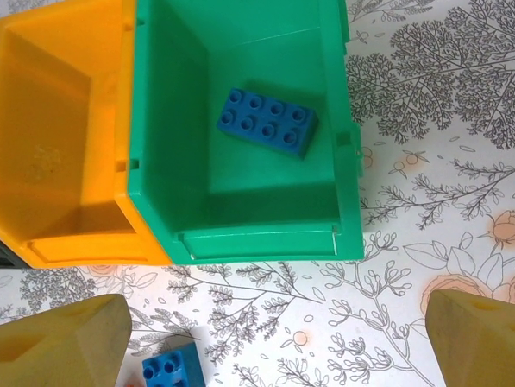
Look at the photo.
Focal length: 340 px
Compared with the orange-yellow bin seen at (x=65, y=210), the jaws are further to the right in the image.
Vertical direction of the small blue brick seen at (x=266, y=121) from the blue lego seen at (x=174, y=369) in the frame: up
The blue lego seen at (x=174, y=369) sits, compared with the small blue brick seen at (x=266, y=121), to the left in the photo.
